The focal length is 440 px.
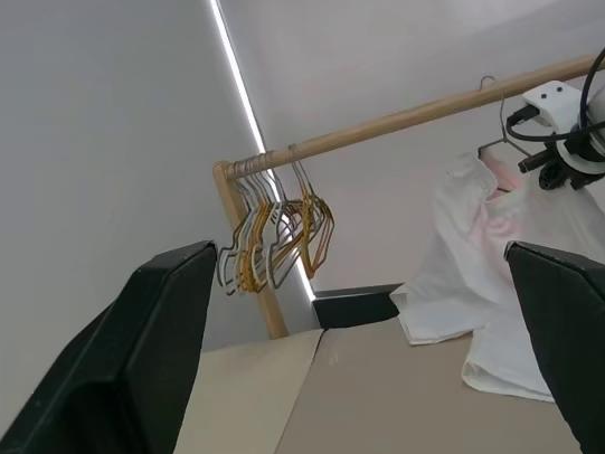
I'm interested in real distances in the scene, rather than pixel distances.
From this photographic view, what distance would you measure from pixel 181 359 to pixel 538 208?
1.870 feet

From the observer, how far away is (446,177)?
622 mm

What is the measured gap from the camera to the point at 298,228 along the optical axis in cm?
76.6

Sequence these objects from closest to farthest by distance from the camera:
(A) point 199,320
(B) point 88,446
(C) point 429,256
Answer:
(B) point 88,446, (A) point 199,320, (C) point 429,256

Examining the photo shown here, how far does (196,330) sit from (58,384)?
1.12 inches

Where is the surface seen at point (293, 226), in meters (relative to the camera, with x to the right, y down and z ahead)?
(-0.015, -0.001, 0.787)

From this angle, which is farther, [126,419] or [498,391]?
[498,391]

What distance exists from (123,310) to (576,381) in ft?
0.262

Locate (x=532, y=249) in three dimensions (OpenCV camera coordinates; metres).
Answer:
(0.051, 0.005, 0.095)

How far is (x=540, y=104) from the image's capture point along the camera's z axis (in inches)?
17.77

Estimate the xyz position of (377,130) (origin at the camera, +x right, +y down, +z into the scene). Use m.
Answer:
(0.124, -0.160, 0.729)

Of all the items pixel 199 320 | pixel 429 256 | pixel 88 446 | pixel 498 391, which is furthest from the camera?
pixel 429 256

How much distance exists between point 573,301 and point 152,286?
7.4cm

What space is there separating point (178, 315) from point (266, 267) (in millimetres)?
603

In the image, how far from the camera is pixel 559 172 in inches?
18.83

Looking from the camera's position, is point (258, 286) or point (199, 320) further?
point (258, 286)

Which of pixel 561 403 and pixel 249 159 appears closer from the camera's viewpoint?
pixel 561 403

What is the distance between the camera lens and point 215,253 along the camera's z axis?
104 mm

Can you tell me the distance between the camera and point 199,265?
0.301ft

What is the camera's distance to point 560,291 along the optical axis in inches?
3.22

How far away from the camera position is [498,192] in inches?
23.20

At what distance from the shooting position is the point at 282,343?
2.597 ft

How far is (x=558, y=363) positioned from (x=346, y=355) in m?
0.608
